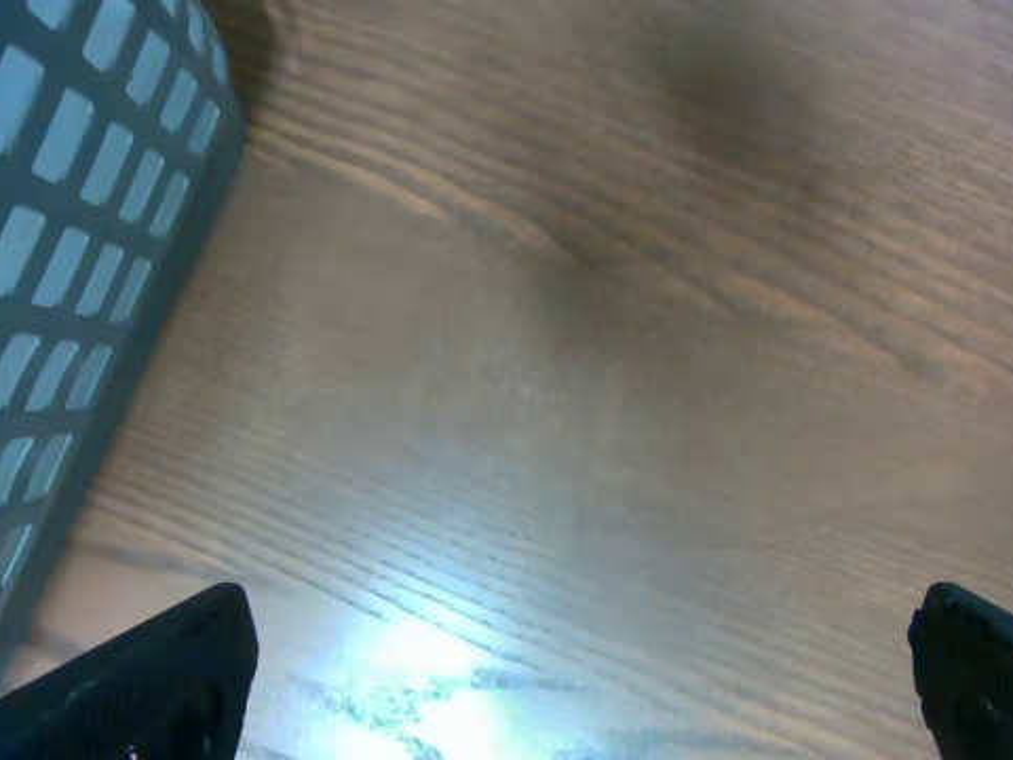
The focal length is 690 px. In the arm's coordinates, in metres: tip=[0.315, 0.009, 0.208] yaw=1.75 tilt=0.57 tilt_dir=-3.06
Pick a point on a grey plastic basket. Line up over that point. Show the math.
Grey plastic basket: at (72, 127)
Spot straight below the gripper: (543, 506)
Offset right in the image: about -0.142 m
Offset up in the image: about 0.116 m
Image right, in the arm's axes = (cos(yaw), sin(yaw)) = (cos(1.75), sin(1.75)) = (-0.178, 0.984)
Image up, in the arm's axes = (-sin(yaw), cos(yaw)) = (-0.984, -0.178)
Move = offset right * image right + offset up * image up = -0.142 * (-0.178, 0.984) + 0.116 * (-0.984, -0.178) = (-0.089, -0.160) m
Target = tip + move = (0.315, 0.009) + (-0.089, -0.160) = (0.226, -0.151) m
Distance to move = sqrt((-0.089)^2 + (-0.160)^2) = 0.183 m
Lined up before the move (within 0.02 m)? 0.183 >= 0.02, so no
